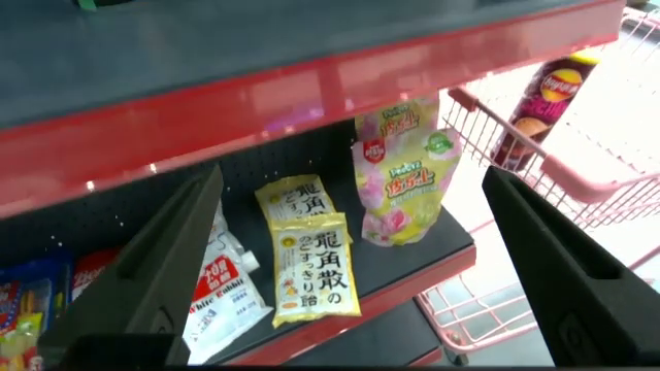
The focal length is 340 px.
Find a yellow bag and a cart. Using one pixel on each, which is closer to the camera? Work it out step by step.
Yellow bag: at (315, 282), depth ≈ 53.3 cm
Cart: at (603, 195), depth ≈ 40.6 cm
Depths: 40.6 < 53.3
Closer to the camera: cart
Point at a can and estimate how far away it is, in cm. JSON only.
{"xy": [562, 73], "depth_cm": 48.8}
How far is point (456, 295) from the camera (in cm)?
108.0
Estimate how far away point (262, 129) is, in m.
0.209
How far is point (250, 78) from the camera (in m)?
0.199
